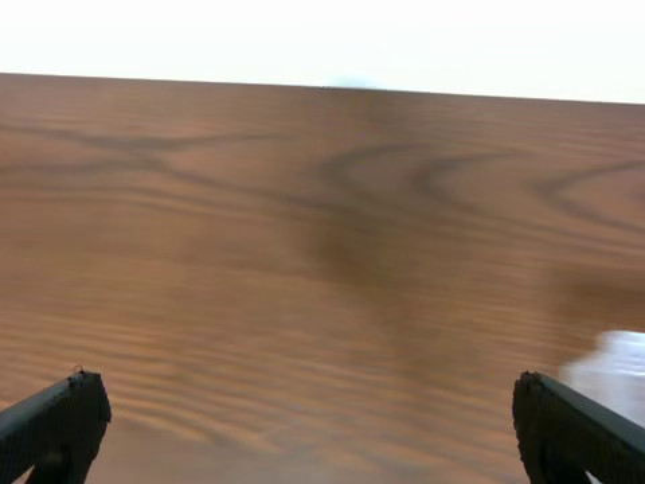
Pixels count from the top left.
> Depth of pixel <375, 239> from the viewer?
It's 0.397 m away.
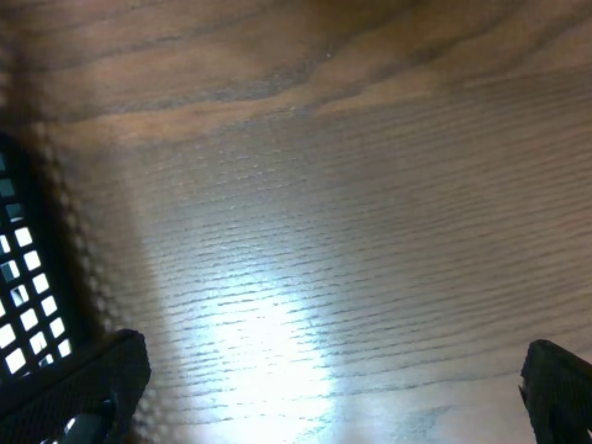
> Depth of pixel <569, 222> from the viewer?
It's 0.201 m away.
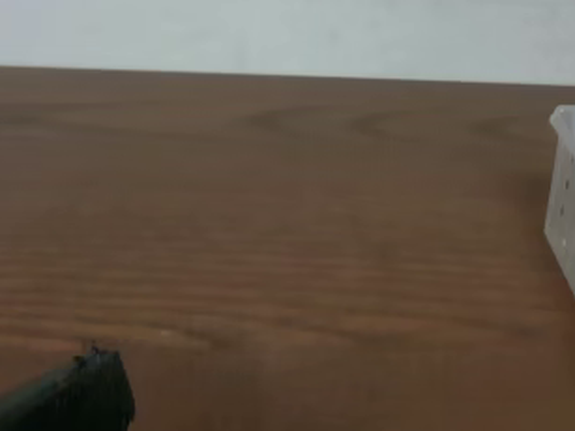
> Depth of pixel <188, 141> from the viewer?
It's 0.508 m away.
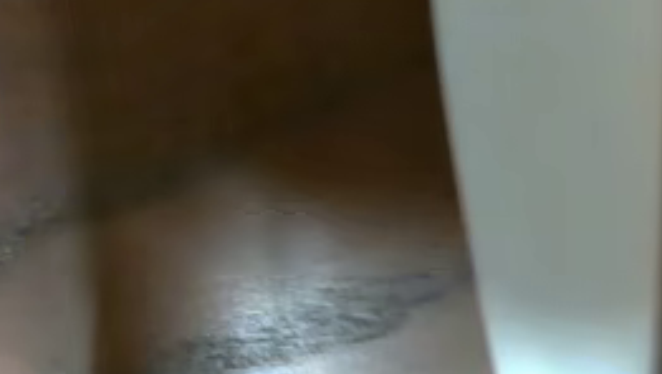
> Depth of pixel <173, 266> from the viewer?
It's 0.097 m away.
